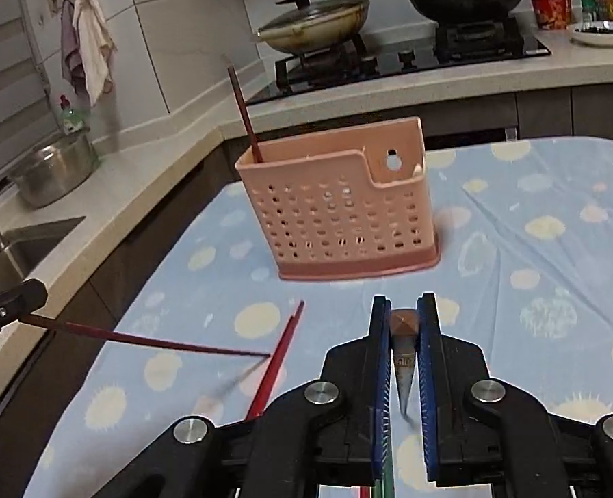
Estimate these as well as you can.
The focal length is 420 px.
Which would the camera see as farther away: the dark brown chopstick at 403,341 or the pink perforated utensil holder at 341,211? The pink perforated utensil holder.
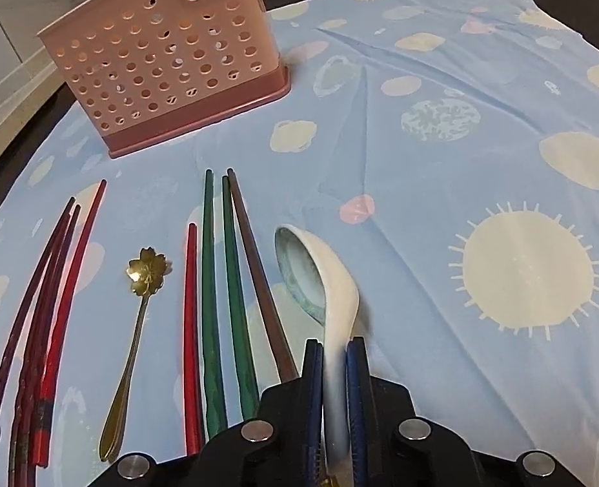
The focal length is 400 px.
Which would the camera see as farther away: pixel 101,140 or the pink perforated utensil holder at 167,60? Pixel 101,140.
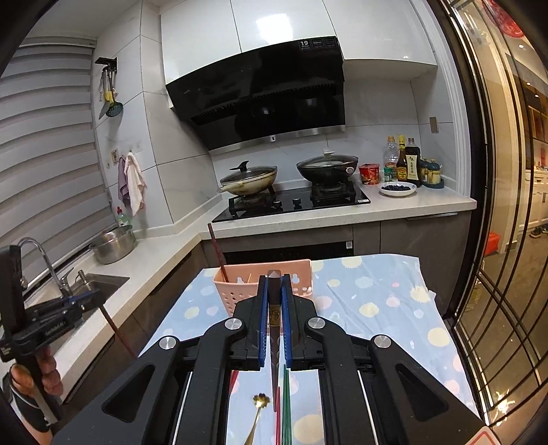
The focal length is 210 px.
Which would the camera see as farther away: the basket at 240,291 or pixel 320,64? Pixel 320,64.
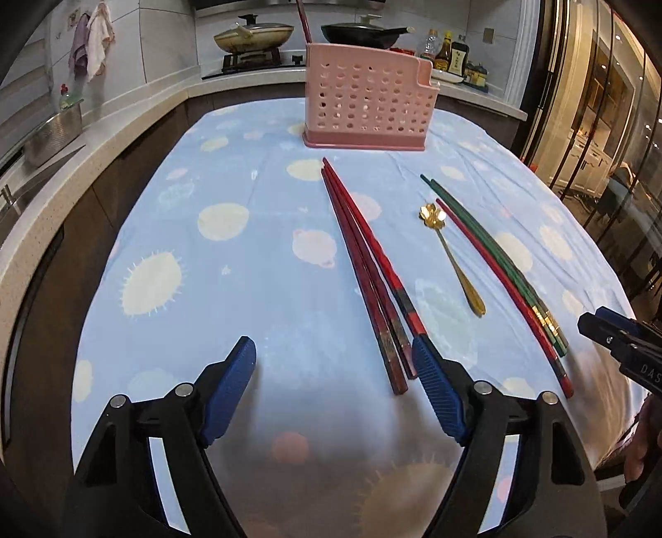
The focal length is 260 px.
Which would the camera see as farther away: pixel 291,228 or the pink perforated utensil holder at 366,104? The pink perforated utensil holder at 366,104.
